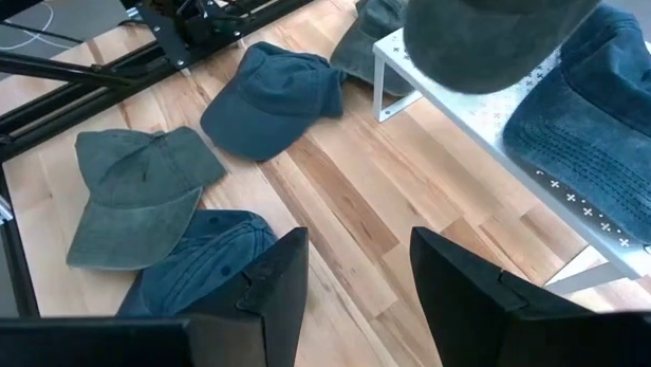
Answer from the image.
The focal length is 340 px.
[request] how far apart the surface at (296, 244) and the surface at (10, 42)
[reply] 88 centimetres.
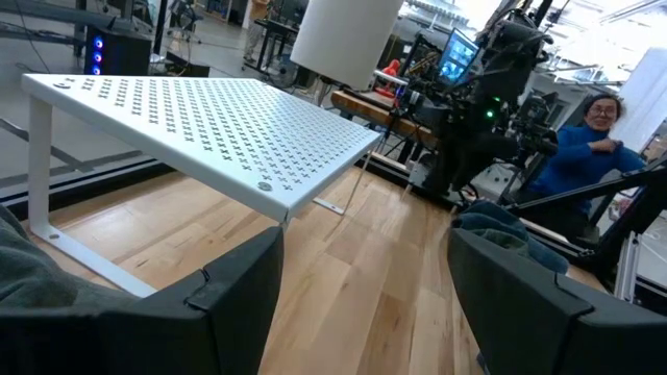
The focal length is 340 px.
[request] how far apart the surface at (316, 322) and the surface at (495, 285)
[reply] 28 centimetres.
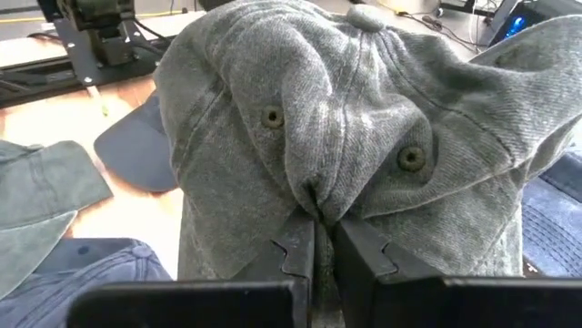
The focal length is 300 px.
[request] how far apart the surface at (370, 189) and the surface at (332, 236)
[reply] 2 centimetres.
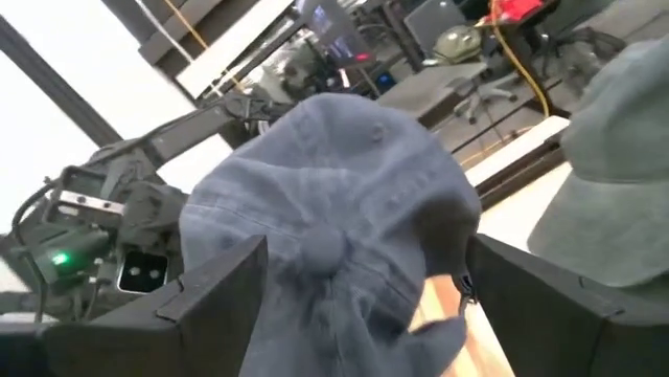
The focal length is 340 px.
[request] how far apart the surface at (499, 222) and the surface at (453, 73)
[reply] 64 centimetres.
